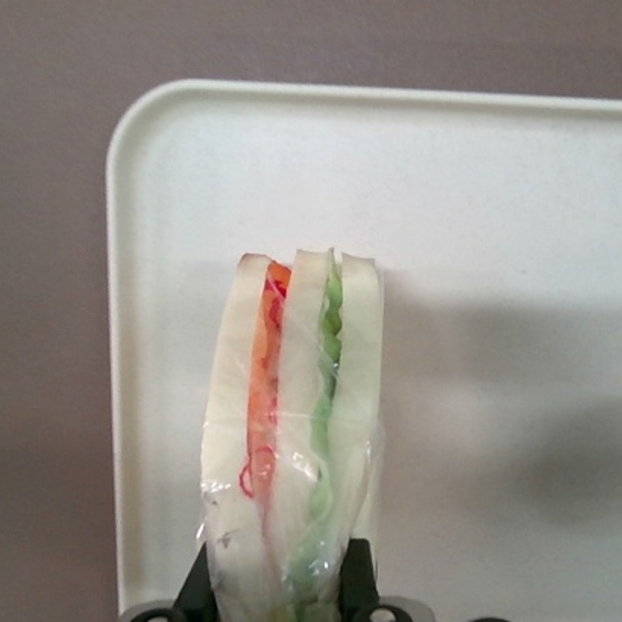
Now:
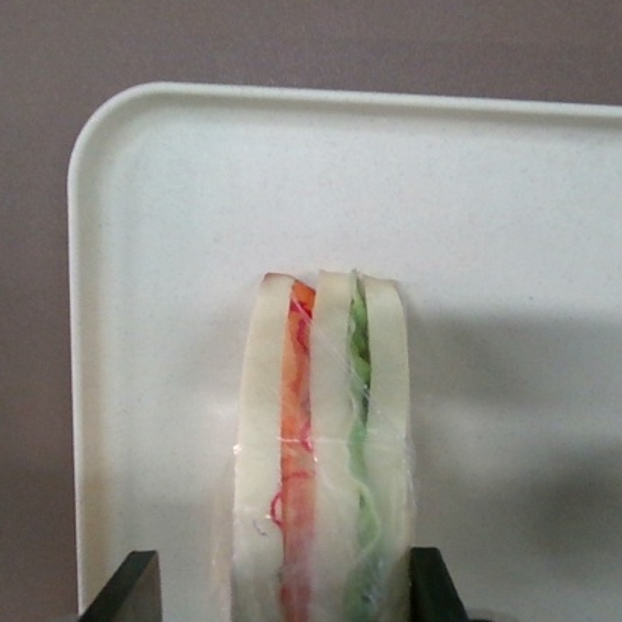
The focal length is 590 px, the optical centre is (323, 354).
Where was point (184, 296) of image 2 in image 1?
[211, 273]
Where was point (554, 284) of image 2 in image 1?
[544, 259]
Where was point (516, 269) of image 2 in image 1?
[510, 245]
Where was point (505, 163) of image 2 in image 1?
[500, 150]
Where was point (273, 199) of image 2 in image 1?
[292, 184]
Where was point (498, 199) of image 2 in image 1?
[494, 183]
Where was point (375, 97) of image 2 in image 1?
[384, 92]
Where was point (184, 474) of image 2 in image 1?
hidden
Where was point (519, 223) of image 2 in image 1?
[513, 204]
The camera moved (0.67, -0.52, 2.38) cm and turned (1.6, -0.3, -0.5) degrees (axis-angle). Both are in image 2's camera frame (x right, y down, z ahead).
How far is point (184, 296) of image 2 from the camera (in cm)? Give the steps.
Same point in image 1: (211, 273)
Lens distortion: small
Without the rotation = (211, 273) rotated by (-1.6, 0.3, 0.5) degrees = (215, 289)
Disparity in x = 215 - 184 = 31 px
Pixels from centre = 215 - 323 = -108 px
Depth = (focal length * move right - pixels from centre * move ahead) / disparity = (590 * 0.67 - (-108) * 2.38) / 31 = (395.3 - (-257.04)) / 31 = 652.34 / 31 = 21.0 cm
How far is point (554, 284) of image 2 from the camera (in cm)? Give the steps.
Same point in image 1: (544, 259)
Lens distortion: small
Without the rotation = (544, 259) rotated by (-1.6, 0.3, 0.5) degrees = (547, 278)
Disparity in x = 547 - 554 = -7 px, too small to triangulate
Depth by eye ≈ 19.5 cm
